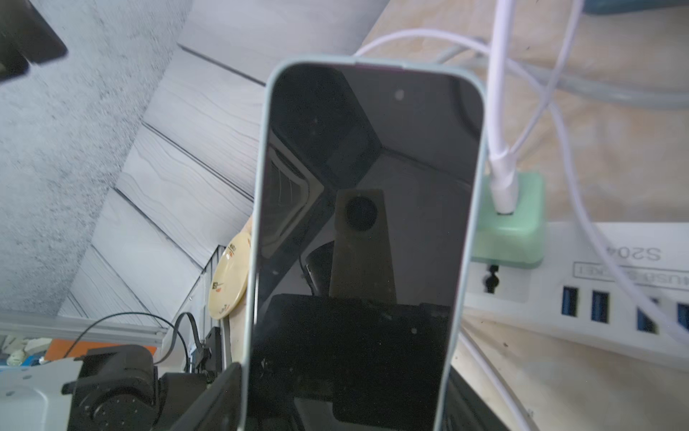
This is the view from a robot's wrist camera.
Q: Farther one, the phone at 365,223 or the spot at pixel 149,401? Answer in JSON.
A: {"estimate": "spot at pixel 149,401"}
